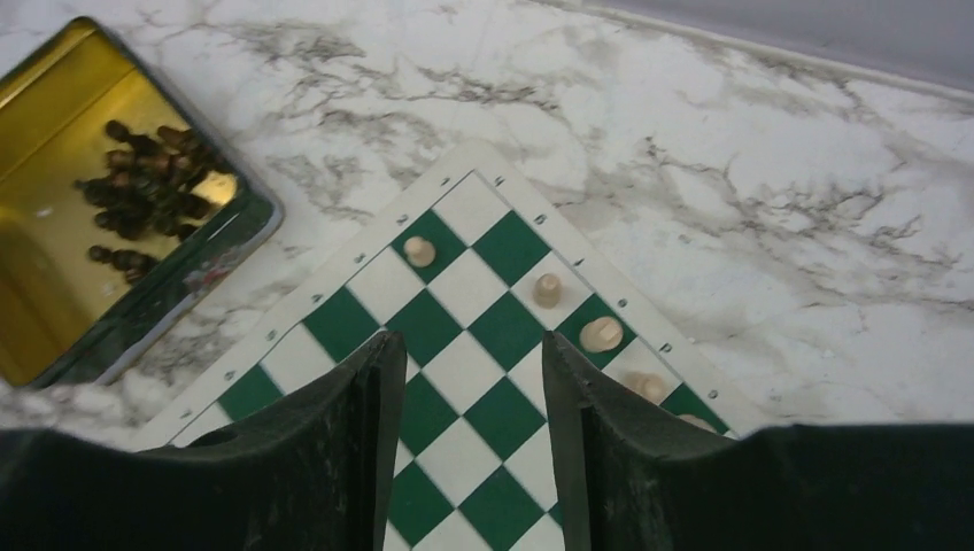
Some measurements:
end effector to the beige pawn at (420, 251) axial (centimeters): 12.6
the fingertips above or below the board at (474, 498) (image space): above
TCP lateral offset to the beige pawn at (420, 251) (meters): left: 0.036
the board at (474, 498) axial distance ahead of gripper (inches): 0.3
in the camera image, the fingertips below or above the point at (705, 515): above
